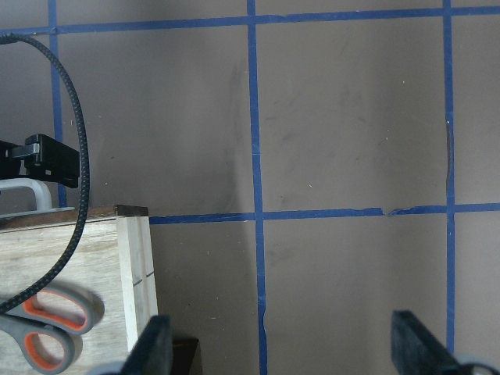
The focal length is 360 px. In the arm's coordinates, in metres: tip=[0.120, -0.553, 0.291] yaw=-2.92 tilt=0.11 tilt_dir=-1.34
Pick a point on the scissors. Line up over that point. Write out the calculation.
Scissors: pixel (26, 322)
Where the gripper would land: (263, 236)
Error right in the picture ≈ -0.223 m
Error up in the picture ≈ -0.061 m
Picture right, in the arm's axes = (cos(yaw), sin(yaw)) = (cos(-2.92), sin(-2.92)) = (-0.976, -0.220)
Picture up, in the arm's axes = (-sin(yaw), cos(yaw)) = (0.220, -0.976)
Move = error right · picture right + error up · picture up = -0.223 · (-0.976, -0.220) + (-0.061) · (0.220, -0.976) = (0.204, 0.109) m
Goal = tip + move = (0.120, -0.553) + (0.204, 0.109) = (0.324, -0.444) m
Distance to move = √(0.204² + 0.109²) = 0.231 m
Already lined up (within 0.02 m)? 0.231 ≥ 0.02, so no
